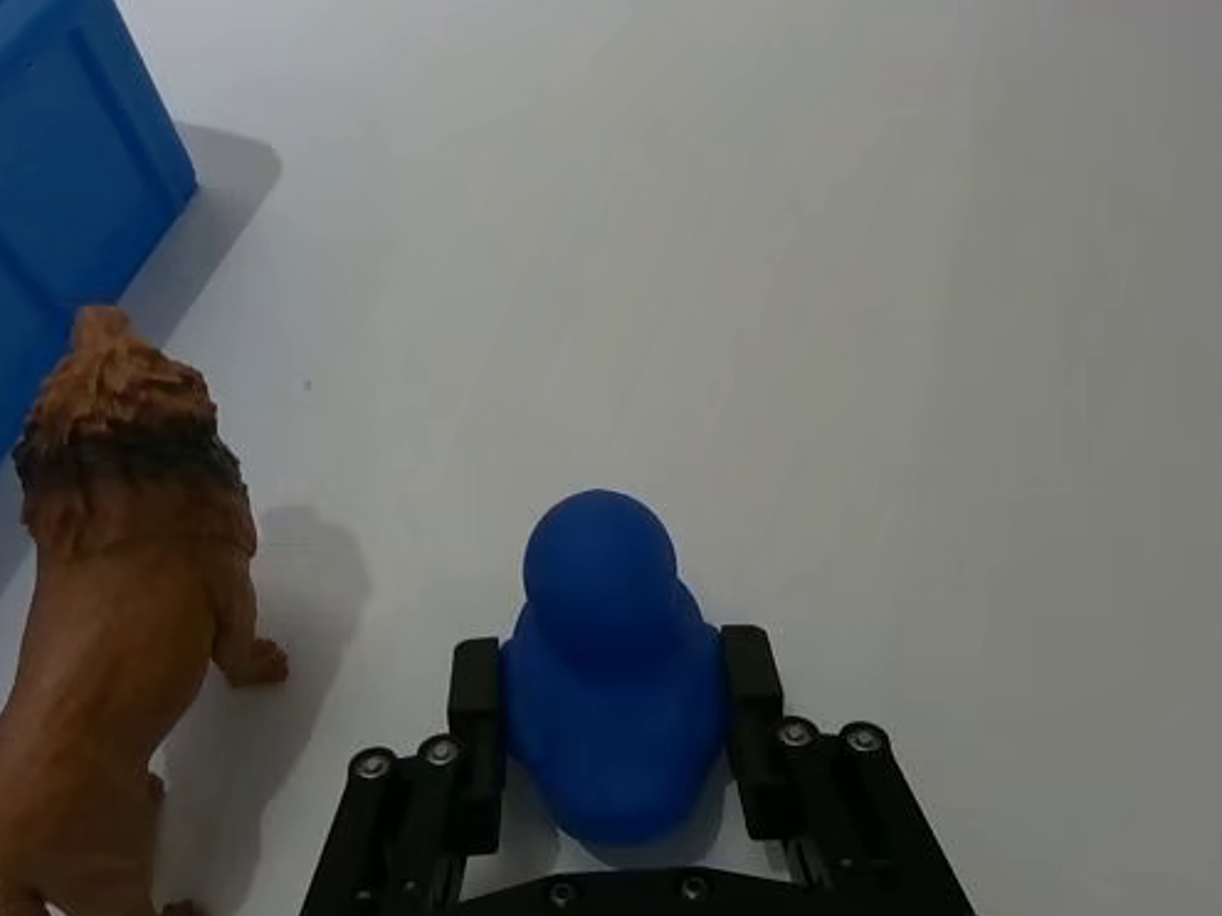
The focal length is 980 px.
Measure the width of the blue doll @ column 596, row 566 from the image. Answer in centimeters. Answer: 3.5 centimeters
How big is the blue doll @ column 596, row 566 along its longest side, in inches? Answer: 2.2 inches
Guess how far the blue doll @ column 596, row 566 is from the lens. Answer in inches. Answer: 5.9 inches
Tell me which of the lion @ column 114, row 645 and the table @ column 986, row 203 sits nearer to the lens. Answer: The lion
